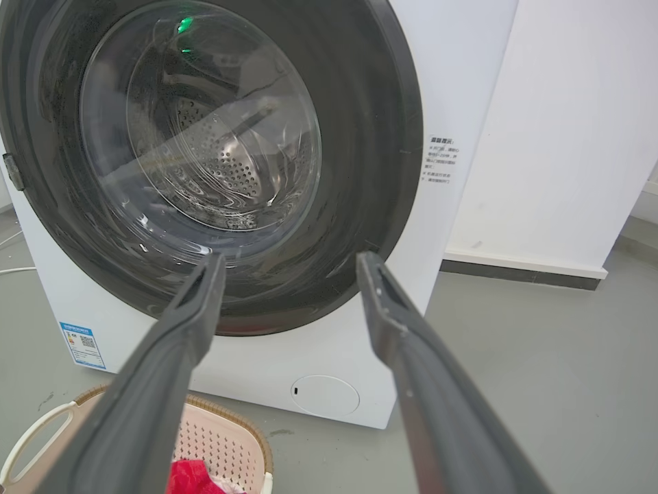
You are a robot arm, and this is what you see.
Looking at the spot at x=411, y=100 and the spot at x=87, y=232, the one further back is the spot at x=87, y=232.
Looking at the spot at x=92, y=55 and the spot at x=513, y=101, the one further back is the spot at x=513, y=101.
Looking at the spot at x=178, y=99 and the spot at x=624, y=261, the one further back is the spot at x=624, y=261.
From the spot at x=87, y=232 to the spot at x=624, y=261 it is 65 in.
